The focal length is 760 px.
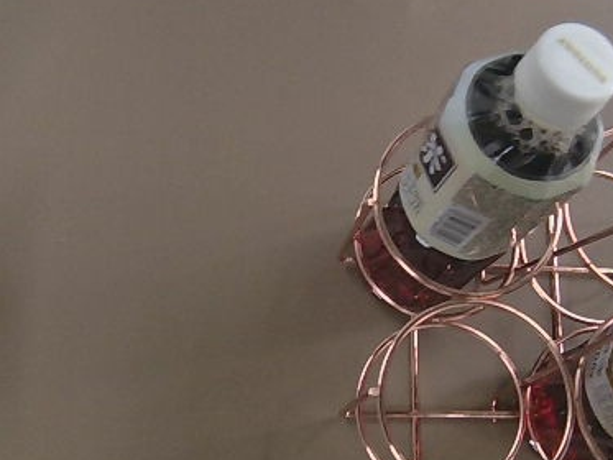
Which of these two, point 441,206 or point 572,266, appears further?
point 572,266

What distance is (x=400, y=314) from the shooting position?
1.459ft

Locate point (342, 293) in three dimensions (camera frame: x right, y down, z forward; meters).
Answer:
(0.021, 0.037, 0.447)

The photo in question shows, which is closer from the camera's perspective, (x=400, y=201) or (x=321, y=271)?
(x=400, y=201)

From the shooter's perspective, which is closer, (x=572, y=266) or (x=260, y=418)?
(x=260, y=418)

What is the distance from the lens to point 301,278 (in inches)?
17.69

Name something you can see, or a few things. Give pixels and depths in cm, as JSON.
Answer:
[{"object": "basket", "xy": [442, 411], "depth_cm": 42.4}]

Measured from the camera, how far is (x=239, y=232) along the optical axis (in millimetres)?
457

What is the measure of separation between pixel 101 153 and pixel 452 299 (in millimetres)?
225

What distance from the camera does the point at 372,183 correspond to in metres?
0.473

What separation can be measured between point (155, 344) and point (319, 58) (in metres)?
0.210

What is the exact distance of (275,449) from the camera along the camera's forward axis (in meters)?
0.413

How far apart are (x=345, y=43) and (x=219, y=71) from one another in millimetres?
84

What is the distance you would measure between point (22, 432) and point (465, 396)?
243 millimetres

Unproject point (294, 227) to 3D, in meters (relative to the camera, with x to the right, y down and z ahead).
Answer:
(-0.007, -0.001, 0.460)

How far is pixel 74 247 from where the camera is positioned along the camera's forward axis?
44.9cm

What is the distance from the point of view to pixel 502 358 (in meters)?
0.436

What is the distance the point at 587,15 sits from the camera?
529mm
